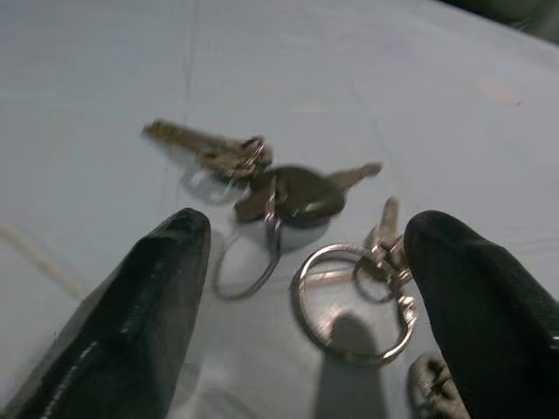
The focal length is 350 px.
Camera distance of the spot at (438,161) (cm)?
19.8 cm
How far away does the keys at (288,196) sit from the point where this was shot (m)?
0.139 m
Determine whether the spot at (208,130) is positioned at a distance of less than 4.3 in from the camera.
no
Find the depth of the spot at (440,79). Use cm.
29.6 cm
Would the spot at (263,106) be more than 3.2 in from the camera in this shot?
yes
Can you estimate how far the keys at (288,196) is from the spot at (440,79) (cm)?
22.9 cm
